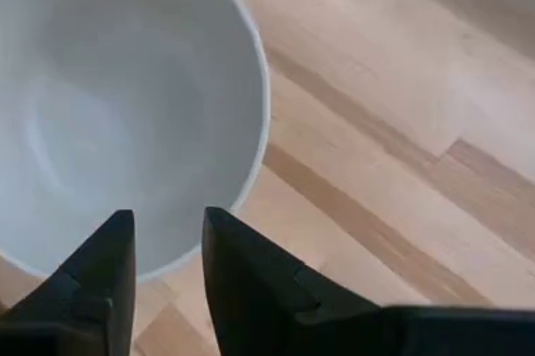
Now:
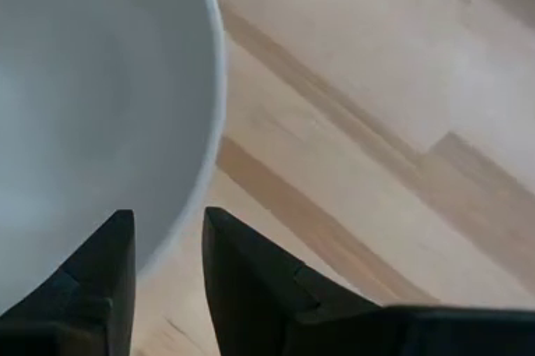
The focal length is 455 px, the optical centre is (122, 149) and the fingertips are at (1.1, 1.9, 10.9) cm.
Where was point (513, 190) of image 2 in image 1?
[518, 182]
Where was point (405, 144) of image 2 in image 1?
[422, 148]
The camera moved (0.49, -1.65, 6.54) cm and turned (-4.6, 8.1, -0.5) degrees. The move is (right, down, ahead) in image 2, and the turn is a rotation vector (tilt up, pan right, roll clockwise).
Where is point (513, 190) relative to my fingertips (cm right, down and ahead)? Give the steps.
Match in image 1: (518, 182)
Lens distortion: small
With the camera's turn undone = (518, 182) rotated by (4.6, -8.1, 0.5) degrees = (416, 147)
Disparity in x = 416 − 513 = -97 px
Pixels from centre = 416 − 122 = 294 px
Depth = (focal length × move right − pixels from centre × move ahead) ÷ disparity = (455 × 0.49 − 294 × 6.54) ÷ (-97) = (222.95 − 1922.76) ÷ (-97) = -1699.81 ÷ (-97) = 17.5 cm
Right of the camera ≈ 15.3 cm
Down from the camera ≈ 1.6 cm
From the fingertips = (right, down, depth) − fingertips = (15.3, 1.6, 17.5) − (1.1, 1.9, 10.9) = (14.2, -0.3, 6.6) cm
Is that point where the fingertips would close? no
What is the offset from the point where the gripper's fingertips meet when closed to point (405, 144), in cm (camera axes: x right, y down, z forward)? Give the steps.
Match in image 1: (422, 148)
Lens distortion: small
With the camera's turn undone = (422, 148) rotated by (4.6, -8.1, 0.5) degrees = (338, 115)
Disparity in x = 338 − 405 = -67 px
Pixels from centre = 338 − 122 = 216 px
Depth = (focal length × move right − pixels from centre × move ahead) ÷ disparity = (455 × 0.49 − 216 × 6.54) ÷ (-67) = (222.95 − 1412.64) ÷ (-67) = -1189.69 ÷ (-67) = 17.8 cm
Right of the camera = (x − centre x) × depth ÷ focal length = (405 − 122) × 17.8 ÷ 455 = 11.1 cm
Down from the camera = (y − centre y) × depth ÷ focal length = (144 − 149) × 17.8 ÷ 455 = -0.2 cm
From the fingertips = (right, down, depth) − fingertips = (11.1, -0.2, 17.8) − (1.1, 1.9, 10.9) = (10.0, -2.1, 6.9) cm
Is that point where the fingertips would close? no
